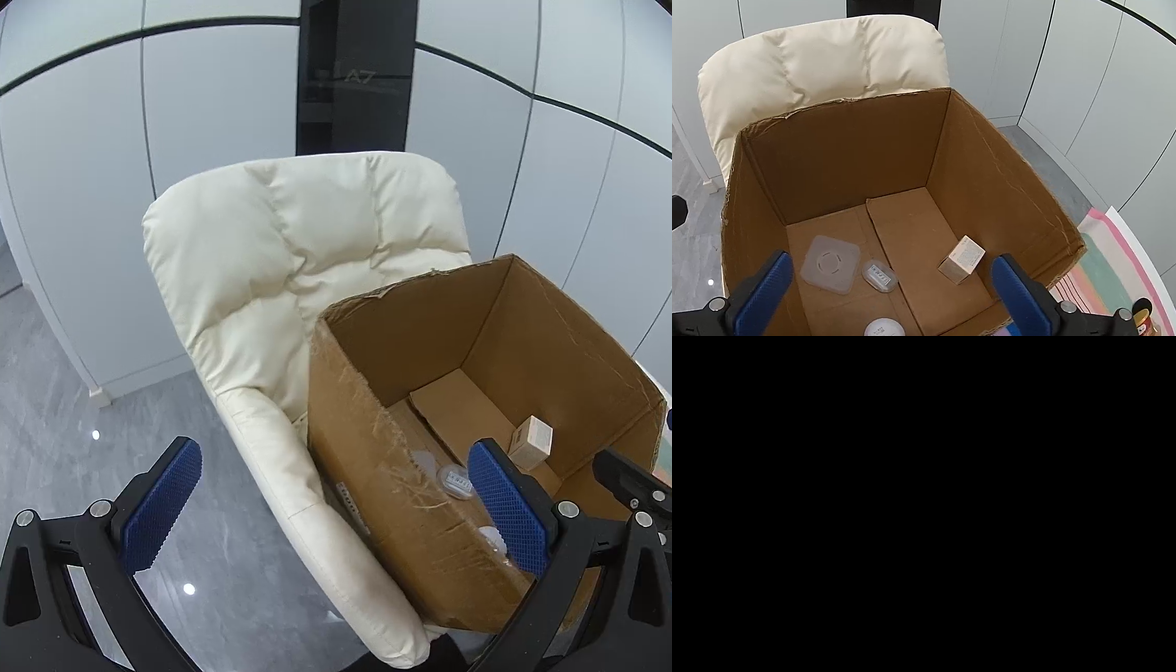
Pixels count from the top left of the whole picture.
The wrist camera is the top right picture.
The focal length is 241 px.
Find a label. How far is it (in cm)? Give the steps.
Position in the image: (880, 276)
Endpoints: (869, 266), (888, 282)
Size in pixels = √((888 - 869)² + (282 - 266)²) = 25 px
Real size ≈ 3.7 cm
Depth = focal length · real size / size in pixels = 241 · 3.7 / 25 = 35.7 cm
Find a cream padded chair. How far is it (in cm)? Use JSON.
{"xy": [827, 56], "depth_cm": 40.1}
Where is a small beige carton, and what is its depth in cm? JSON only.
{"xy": [962, 259], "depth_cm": 32.3}
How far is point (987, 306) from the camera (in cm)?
32.5
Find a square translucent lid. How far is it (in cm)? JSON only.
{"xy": [831, 264], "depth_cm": 33.0}
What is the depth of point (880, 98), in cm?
29.0
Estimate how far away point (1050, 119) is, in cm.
117.8
